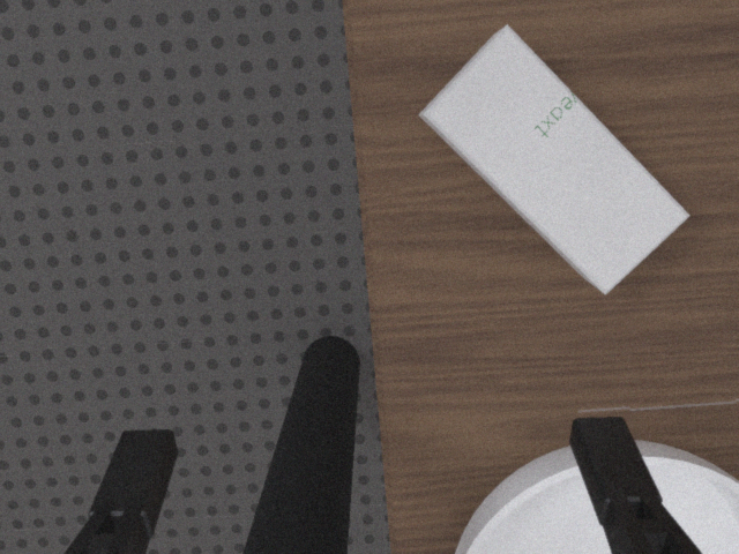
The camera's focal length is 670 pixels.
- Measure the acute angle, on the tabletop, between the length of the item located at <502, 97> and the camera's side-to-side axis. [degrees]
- ~43°.
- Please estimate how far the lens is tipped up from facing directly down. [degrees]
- ~13°.
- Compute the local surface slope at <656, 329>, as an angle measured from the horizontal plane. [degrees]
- ~0°.
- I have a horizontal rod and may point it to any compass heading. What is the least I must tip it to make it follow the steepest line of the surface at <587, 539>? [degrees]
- ~0°.
